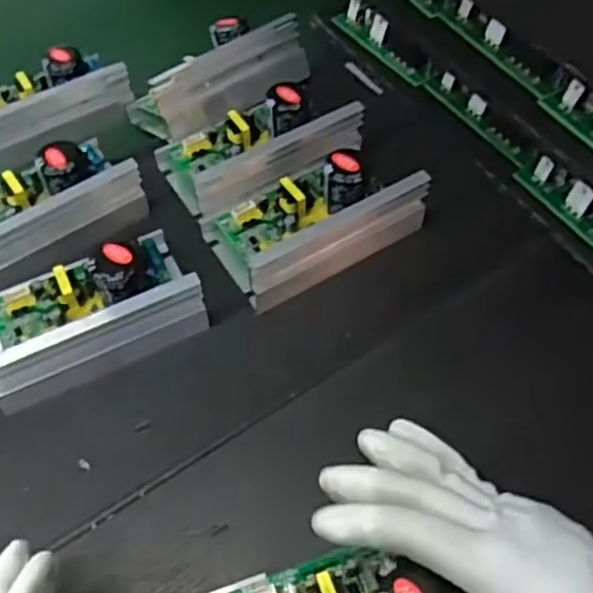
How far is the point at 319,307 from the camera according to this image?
456 millimetres

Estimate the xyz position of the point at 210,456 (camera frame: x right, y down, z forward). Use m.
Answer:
(-0.048, 0.088, 0.406)

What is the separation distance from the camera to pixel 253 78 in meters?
0.559

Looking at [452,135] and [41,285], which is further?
[452,135]

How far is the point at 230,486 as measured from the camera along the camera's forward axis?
1.305ft

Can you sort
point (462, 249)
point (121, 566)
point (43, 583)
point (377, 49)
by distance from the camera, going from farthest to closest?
point (377, 49)
point (462, 249)
point (121, 566)
point (43, 583)

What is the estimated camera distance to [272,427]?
0.414 meters

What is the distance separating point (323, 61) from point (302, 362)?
12.06 inches

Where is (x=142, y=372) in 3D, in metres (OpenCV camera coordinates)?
(-0.092, 0.046, 0.434)

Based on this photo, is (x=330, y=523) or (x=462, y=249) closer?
(x=330, y=523)

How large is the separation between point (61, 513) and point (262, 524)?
109mm

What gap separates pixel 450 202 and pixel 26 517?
1.109ft

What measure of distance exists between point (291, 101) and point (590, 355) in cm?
25.1

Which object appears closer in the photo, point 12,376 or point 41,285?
point 12,376

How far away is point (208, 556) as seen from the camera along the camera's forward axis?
1.232 ft

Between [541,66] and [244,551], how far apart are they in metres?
0.357

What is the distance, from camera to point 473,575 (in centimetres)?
30.8

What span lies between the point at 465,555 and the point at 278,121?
0.304 metres

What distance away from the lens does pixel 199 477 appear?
0.399 meters

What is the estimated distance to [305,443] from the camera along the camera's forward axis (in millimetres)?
411

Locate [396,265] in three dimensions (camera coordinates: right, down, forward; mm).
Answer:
(68, -21, 497)

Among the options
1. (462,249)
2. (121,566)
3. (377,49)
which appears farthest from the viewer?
(377,49)

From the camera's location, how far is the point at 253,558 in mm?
376
